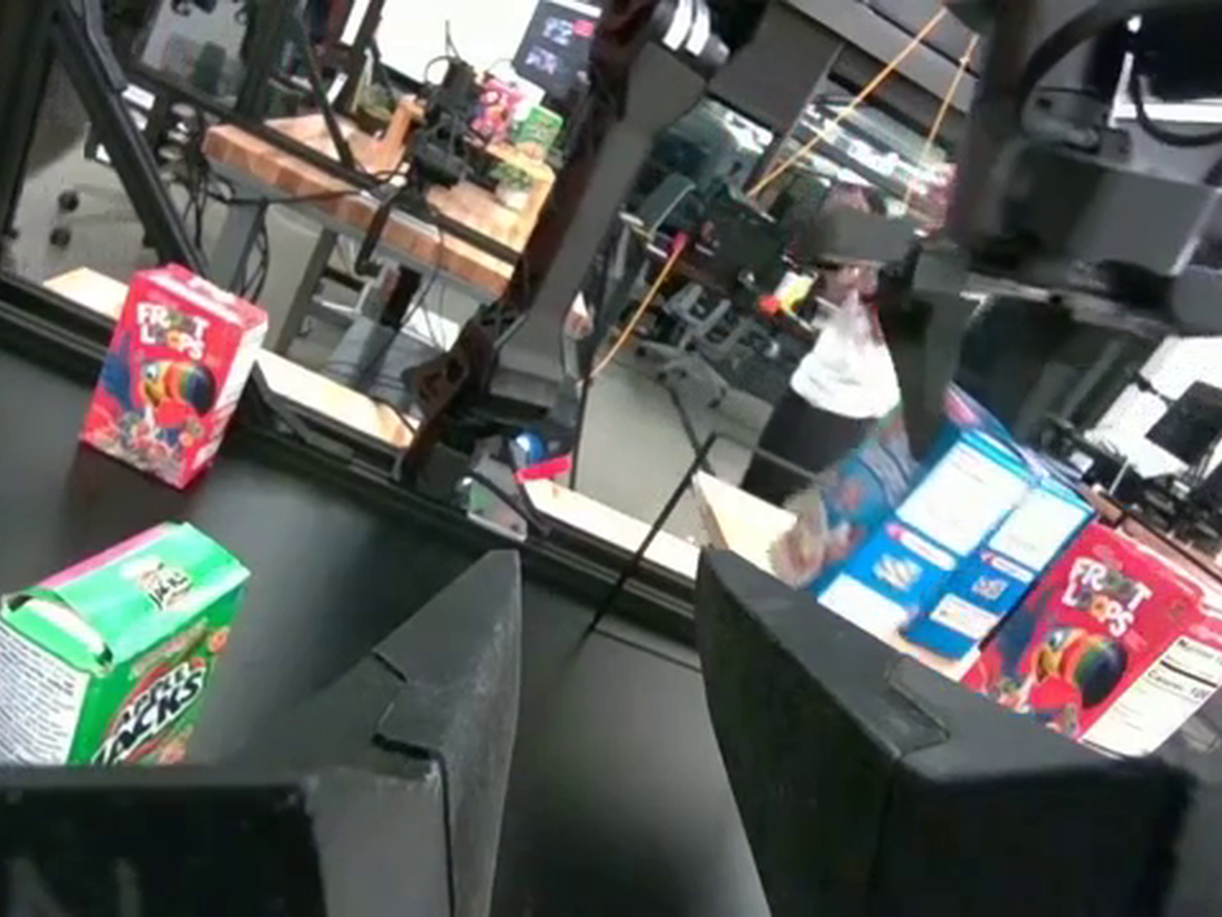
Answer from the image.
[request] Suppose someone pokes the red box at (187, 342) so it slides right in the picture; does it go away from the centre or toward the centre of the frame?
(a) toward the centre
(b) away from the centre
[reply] a
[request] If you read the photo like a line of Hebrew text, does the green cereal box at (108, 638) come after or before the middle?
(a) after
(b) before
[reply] a
